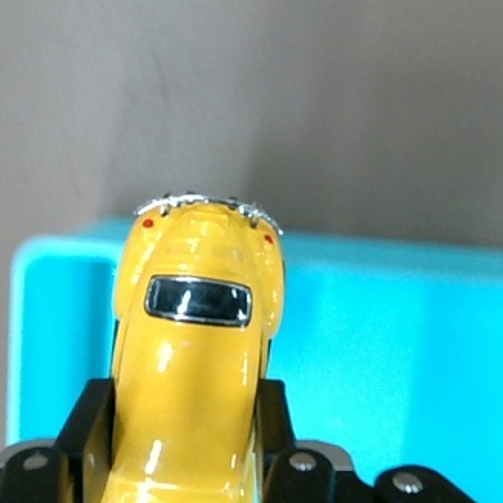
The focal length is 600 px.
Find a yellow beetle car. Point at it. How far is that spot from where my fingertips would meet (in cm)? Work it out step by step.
Where the fingertips would meet: pixel (183, 413), depth ~ 16.4 cm
Yellow beetle car: pixel (201, 270), depth ~ 15.9 cm
Forward = object depth - fingertip depth = 15.9 - 16.4 = -0.5 cm
Right of the fingertips ~ 0.5 cm
Down from the fingertips ~ -4.1 cm
Straight-line distance = sqrt(forward**2 + right**2 + down**2) = sqrt((-0.5)**2 + 0.5**2 + (-4.1)**2) = 4.2 cm
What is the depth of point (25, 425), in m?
0.225
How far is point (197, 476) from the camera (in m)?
0.148
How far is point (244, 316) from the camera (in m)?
0.157
